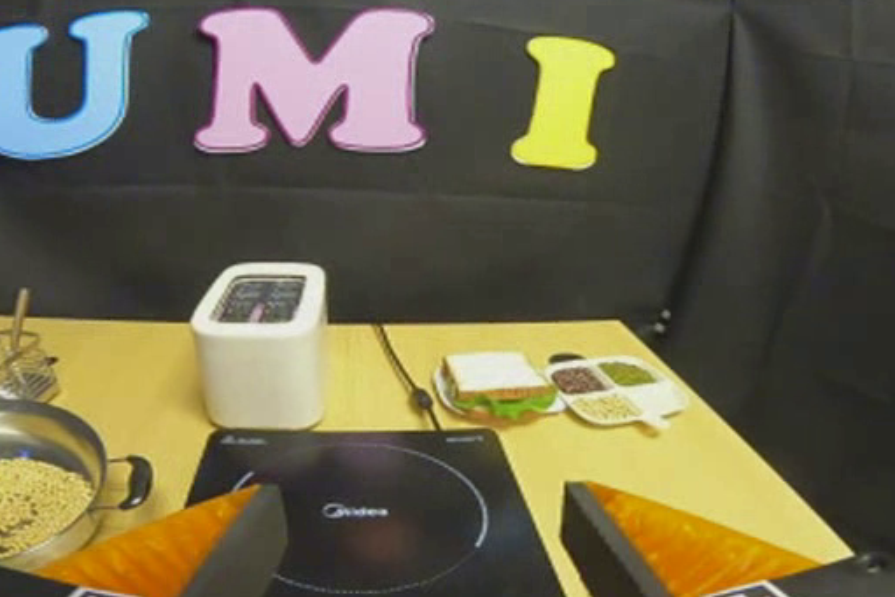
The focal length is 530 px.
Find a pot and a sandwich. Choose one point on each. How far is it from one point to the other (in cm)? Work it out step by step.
Pot: pixel (34, 435), depth ≈ 42.7 cm
Sandwich: pixel (493, 382), depth ≈ 58.3 cm
Offset across the image ≈ 49.2 cm
Depth offset = 58.3 - 42.7 = 15.6 cm
Total distance = sqrt(offset across the image^2 + depth offset^2) = sqrt(49.2^2 + 15.6^2) = 51.6 cm
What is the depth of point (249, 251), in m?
0.923
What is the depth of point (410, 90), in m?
0.830
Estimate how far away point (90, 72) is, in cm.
68.9
